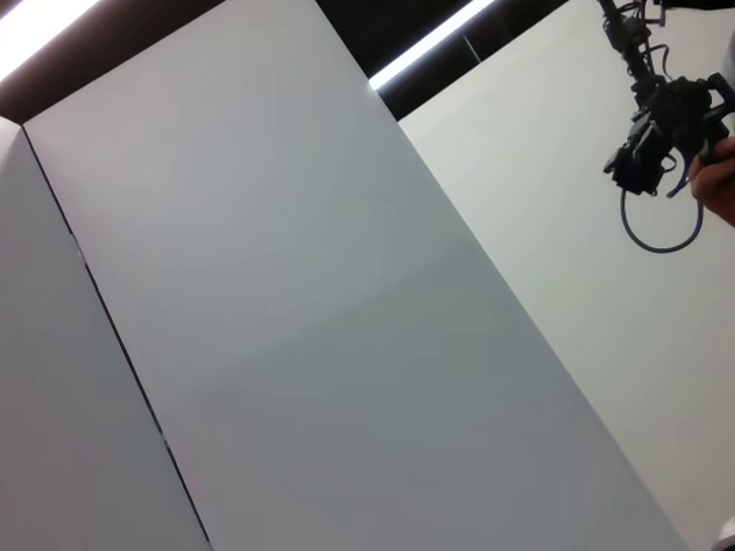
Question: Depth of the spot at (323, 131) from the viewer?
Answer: 99.6 cm

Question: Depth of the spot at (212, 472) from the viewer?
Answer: 91.5 cm

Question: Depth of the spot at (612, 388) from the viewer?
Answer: 254.0 cm

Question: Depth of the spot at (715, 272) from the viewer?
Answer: 250.5 cm

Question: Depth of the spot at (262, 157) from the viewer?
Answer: 100.3 cm

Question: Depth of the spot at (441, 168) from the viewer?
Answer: 317.1 cm

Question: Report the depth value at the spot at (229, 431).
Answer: 92.2 cm

